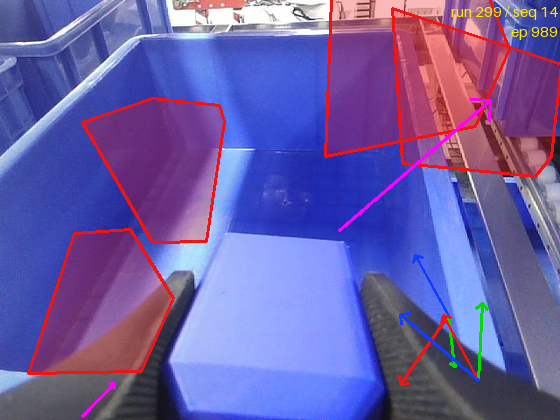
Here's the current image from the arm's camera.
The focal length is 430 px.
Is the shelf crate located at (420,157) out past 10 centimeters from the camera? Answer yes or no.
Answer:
yes
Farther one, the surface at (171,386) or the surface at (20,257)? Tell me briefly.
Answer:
That would be the surface at (20,257).
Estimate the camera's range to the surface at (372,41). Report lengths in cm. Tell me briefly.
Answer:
I'd estimate 53 centimeters.
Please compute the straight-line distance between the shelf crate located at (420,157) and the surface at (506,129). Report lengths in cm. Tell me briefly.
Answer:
Looks like 38 centimeters.
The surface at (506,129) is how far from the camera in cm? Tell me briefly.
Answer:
It's 63 centimeters away.
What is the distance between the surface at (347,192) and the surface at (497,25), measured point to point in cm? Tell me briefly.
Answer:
My estimate is 35 centimeters.
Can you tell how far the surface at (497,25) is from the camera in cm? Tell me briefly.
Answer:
Maybe 64 centimeters.
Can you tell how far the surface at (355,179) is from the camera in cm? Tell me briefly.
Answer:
The camera is 58 centimeters from the surface at (355,179).
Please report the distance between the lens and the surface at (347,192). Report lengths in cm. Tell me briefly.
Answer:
Close to 56 centimeters.
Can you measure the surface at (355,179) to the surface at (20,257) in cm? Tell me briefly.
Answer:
39 centimeters
